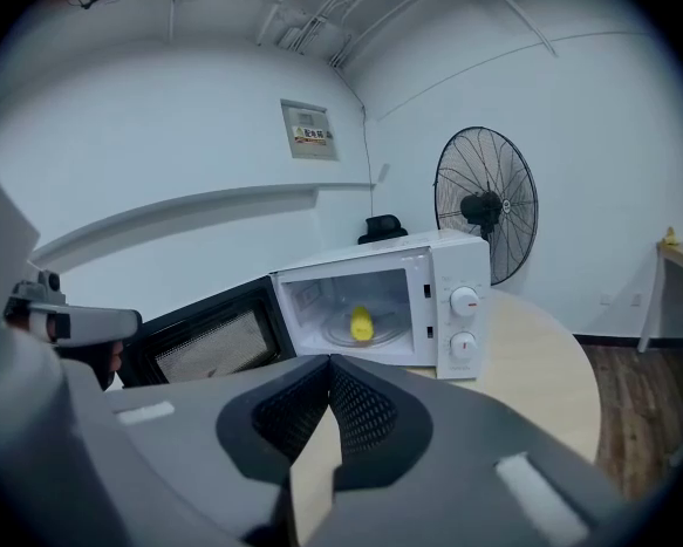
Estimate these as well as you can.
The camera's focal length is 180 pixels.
the surface at 477,176-the surface at 421,138 closer to camera ... The surface at 477,176.
the surface at 434,225 range from camera ... 1.40 metres.
the surface at 341,118 distance to camera ... 1.32 metres.
the surface at 416,273 camera distance ... 0.28 metres.
measured distance the surface at 341,118 to the surface at 345,302 ... 1.68 metres.
the surface at 345,302 observed depth ... 0.66 metres.
the surface at 294,232 camera depth ... 1.26 metres.
straight-line distance the surface at 434,225 to the surface at 477,176 ... 0.73 metres.
